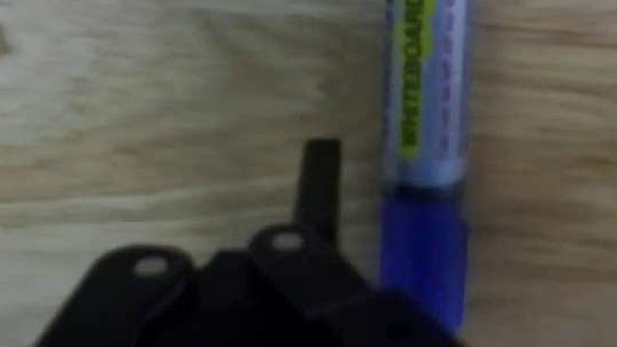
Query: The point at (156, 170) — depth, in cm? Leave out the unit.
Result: 19.5
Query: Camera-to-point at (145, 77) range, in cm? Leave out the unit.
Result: 18.8
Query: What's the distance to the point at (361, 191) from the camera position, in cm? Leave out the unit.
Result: 19.3
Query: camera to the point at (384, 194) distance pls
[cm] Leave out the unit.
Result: 18.1
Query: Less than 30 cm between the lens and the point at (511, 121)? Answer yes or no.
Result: yes
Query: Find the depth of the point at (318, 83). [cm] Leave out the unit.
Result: 18.5
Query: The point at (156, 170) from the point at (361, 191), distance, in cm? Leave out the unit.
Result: 4.7
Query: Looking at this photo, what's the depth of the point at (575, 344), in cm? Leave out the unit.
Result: 20.0
